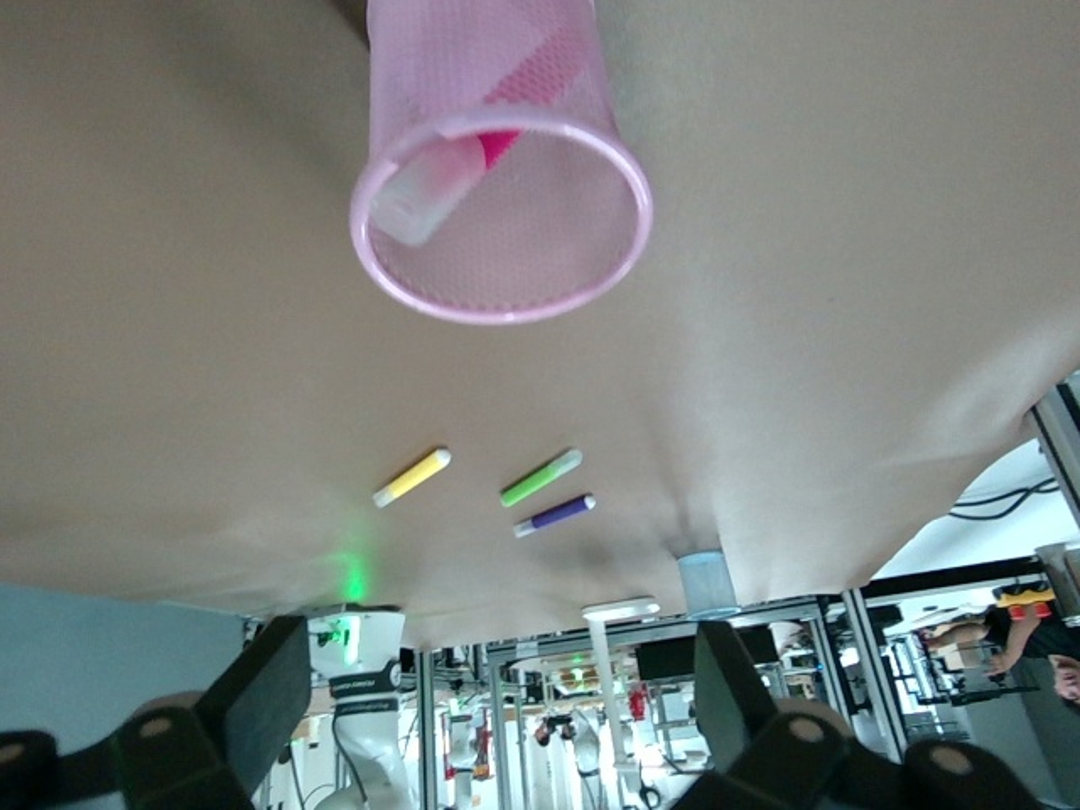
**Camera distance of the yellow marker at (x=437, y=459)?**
57.8 cm.

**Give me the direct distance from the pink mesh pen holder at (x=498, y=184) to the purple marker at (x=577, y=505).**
53.2 cm.

